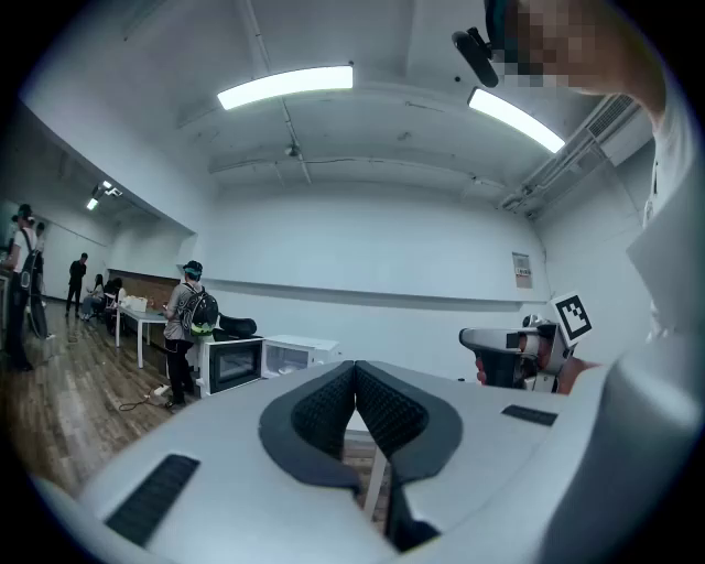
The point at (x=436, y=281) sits 1.880 meters from the camera.
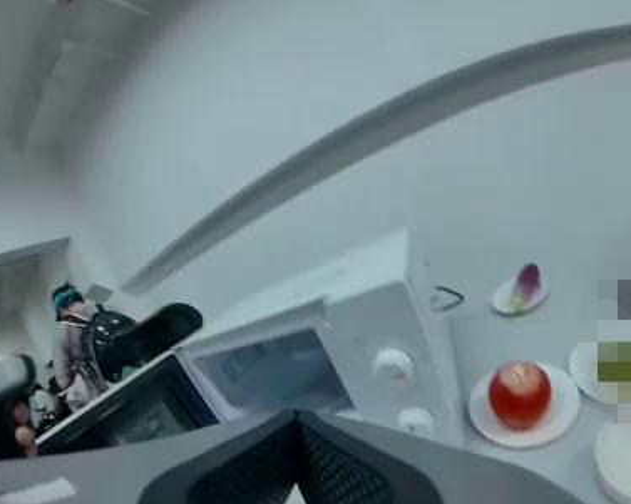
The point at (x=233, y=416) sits 0.421 meters from the camera.
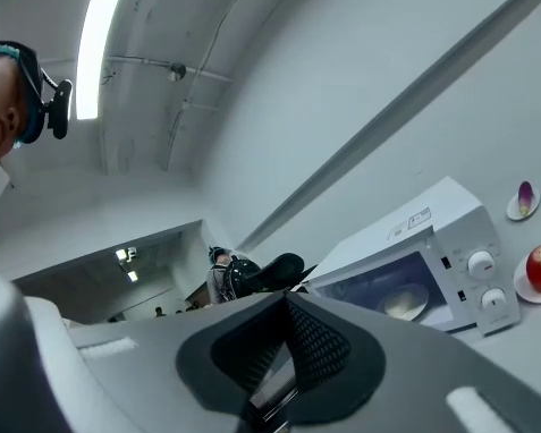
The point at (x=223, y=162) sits 2.147 meters from the camera.
